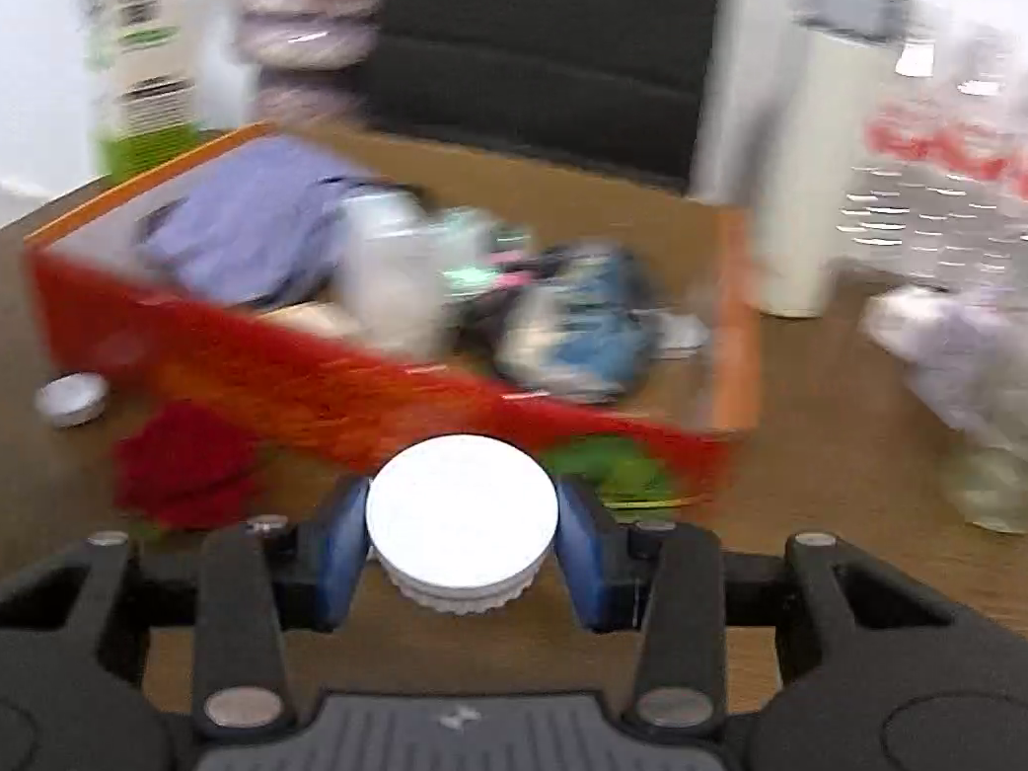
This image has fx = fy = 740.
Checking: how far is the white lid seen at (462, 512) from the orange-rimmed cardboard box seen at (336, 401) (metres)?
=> 0.165 m
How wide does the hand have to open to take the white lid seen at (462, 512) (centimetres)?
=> 3.2 cm
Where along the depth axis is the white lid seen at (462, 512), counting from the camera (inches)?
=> 4.8 in
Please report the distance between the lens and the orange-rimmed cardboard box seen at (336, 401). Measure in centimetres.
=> 28.0 cm
